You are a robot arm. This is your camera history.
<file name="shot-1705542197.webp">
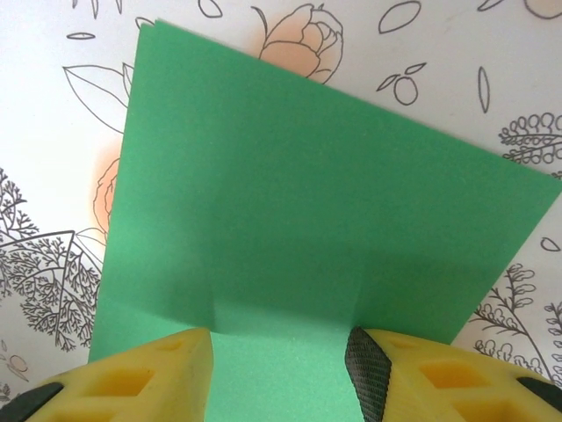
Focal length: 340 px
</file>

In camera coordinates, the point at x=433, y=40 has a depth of 66 mm.
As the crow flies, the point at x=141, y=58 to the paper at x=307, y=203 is 52 mm.
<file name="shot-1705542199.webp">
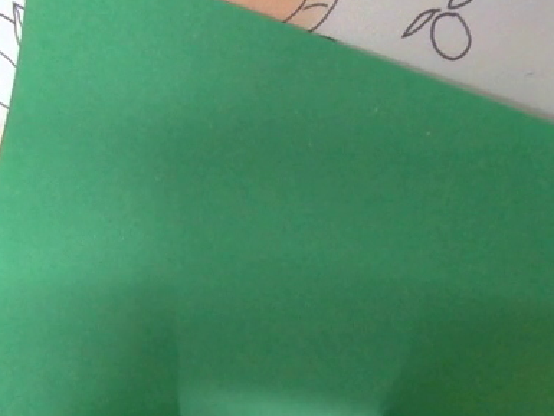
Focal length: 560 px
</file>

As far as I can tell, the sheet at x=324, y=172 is 78 mm from the camera.
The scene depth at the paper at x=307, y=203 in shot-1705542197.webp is 82 mm.
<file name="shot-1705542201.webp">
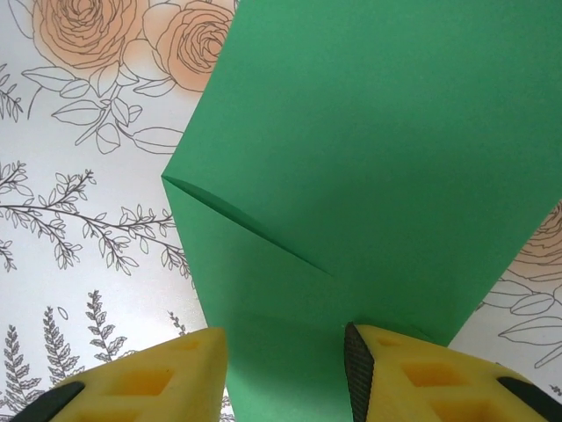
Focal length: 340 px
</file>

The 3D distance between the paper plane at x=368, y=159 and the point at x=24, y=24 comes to 119 mm.
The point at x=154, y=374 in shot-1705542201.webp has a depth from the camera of 70 mm.
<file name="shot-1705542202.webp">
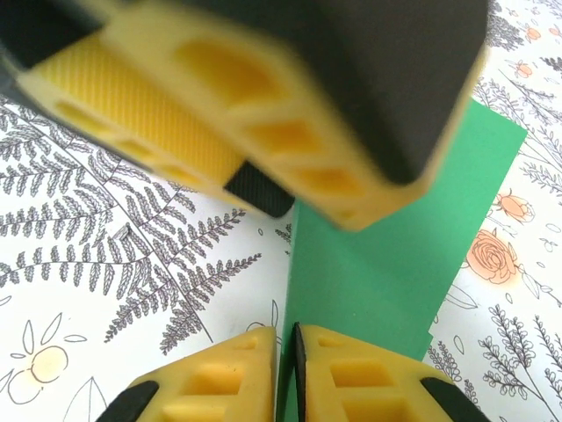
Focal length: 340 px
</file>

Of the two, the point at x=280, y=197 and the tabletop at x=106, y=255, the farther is the tabletop at x=106, y=255.
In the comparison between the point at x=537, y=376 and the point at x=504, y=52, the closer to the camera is the point at x=537, y=376.
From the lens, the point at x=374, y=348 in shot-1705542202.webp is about 75 mm away.
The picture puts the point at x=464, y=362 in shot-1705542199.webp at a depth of 78 mm.
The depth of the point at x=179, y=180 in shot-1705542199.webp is 85 mm.
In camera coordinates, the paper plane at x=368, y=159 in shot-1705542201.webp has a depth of 89 mm.
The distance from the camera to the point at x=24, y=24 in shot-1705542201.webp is 111 mm.
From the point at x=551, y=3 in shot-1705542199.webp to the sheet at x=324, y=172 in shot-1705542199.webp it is 34 mm.
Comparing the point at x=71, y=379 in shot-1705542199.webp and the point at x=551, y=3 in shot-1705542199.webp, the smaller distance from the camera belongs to the point at x=551, y=3 in shot-1705542199.webp.
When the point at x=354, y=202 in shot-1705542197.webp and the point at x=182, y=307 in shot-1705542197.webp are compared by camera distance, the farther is the point at x=182, y=307 in shot-1705542197.webp.
